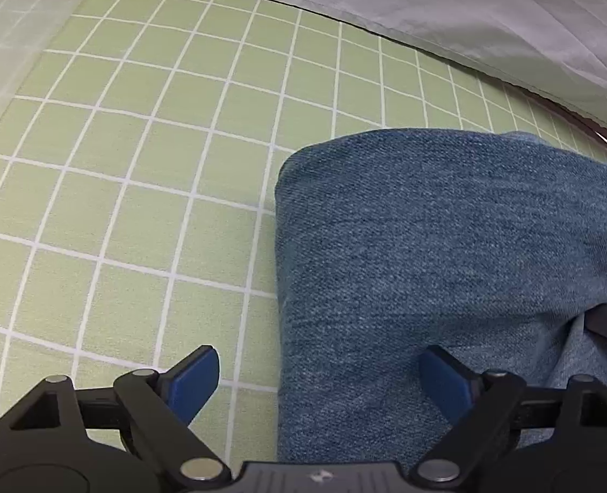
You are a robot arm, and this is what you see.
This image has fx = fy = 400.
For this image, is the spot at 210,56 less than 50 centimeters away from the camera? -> yep
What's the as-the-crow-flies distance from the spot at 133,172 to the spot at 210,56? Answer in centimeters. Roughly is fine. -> about 11 centimeters
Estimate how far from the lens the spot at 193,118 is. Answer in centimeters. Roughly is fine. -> about 23 centimeters
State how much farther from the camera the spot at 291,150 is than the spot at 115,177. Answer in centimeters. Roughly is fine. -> about 4 centimeters
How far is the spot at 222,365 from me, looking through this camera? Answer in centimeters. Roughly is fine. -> about 18 centimeters
